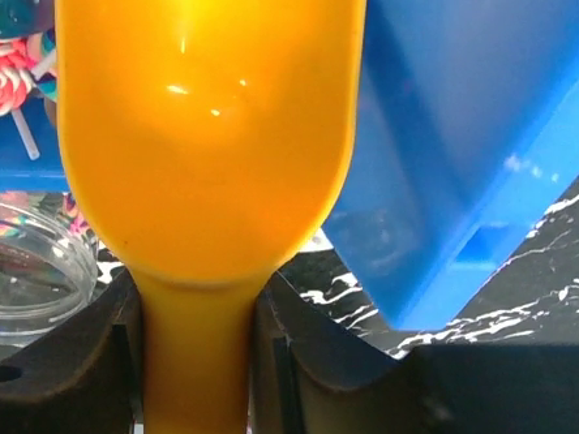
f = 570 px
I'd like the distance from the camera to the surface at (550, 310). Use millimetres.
392 millimetres.
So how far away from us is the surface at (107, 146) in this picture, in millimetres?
112 millimetres.
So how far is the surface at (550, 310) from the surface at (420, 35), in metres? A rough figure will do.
0.33 metres.
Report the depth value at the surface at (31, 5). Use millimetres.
126 millimetres.
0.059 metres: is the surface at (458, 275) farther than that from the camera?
Yes.
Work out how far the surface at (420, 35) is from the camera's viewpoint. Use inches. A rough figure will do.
4 inches.
